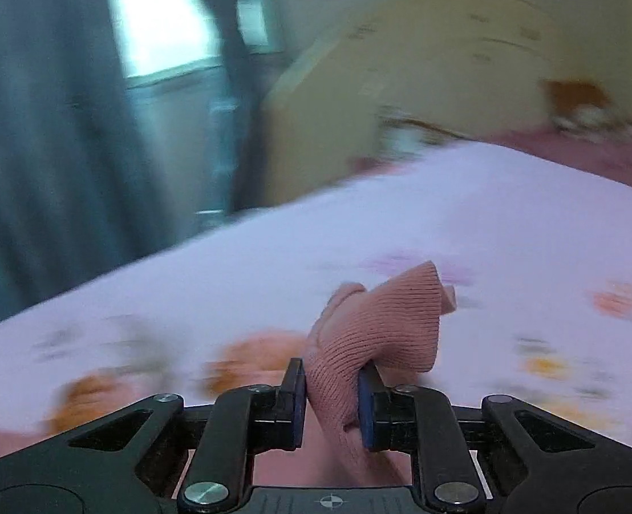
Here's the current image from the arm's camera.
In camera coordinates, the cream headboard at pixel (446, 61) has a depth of 1365 mm.
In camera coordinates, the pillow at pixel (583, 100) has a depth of 1520 mm.
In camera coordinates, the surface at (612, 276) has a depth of 331 mm.
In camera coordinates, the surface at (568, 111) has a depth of 1540 mm.
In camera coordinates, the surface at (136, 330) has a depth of 406 mm.
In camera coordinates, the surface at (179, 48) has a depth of 1156 mm.
